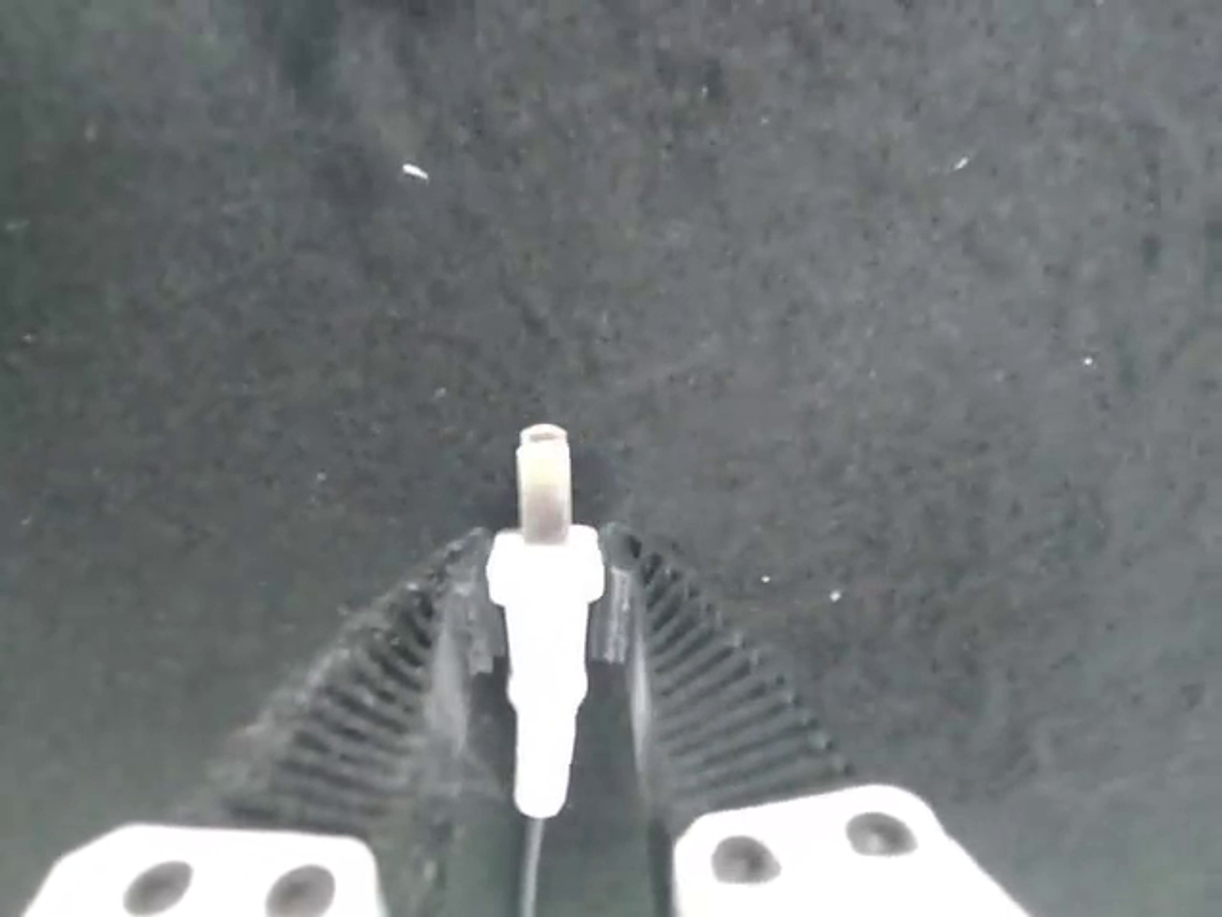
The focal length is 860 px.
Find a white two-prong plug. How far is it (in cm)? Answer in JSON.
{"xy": [541, 629], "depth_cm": 11.9}
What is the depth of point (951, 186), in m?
0.127
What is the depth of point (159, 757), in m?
0.127
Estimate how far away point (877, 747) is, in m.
0.142
